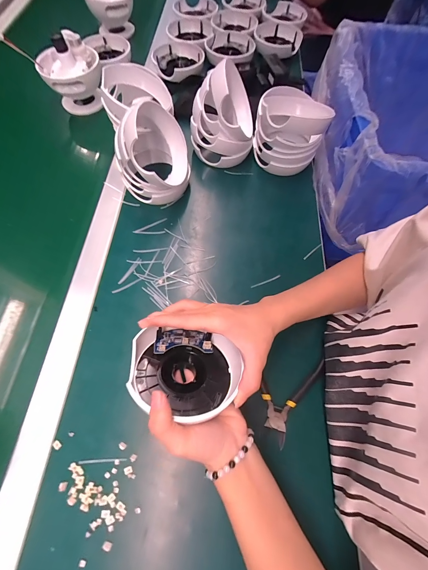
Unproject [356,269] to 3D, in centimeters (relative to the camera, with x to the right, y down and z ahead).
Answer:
(18.8, -2.1, 32.9)

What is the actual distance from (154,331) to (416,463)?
0.791 feet

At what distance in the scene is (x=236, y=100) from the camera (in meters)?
0.461

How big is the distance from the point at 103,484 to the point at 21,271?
750 mm

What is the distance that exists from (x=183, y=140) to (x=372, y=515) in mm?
513

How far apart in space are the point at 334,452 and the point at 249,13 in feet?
3.308

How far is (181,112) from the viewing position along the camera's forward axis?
54.0 cm

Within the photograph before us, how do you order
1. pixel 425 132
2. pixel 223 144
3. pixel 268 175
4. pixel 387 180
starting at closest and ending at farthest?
pixel 387 180, pixel 223 144, pixel 268 175, pixel 425 132

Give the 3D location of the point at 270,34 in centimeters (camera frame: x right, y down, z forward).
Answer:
(15.2, -67.1, 67.4)

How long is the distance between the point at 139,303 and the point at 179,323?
0.134m

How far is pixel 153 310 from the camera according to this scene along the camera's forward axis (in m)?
0.360

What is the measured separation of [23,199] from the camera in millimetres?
726

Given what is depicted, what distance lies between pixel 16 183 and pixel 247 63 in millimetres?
675

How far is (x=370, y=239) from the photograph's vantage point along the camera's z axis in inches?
12.96

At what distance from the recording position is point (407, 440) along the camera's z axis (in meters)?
0.185

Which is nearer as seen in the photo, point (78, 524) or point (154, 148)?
point (78, 524)

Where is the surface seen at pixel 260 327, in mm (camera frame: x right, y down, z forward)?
(48, 44, 258)

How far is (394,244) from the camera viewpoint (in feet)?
0.913

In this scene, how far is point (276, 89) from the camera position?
43.0 cm

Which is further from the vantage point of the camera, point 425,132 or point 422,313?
point 425,132

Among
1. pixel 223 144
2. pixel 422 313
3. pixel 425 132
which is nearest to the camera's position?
pixel 422 313

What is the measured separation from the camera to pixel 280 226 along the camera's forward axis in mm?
427
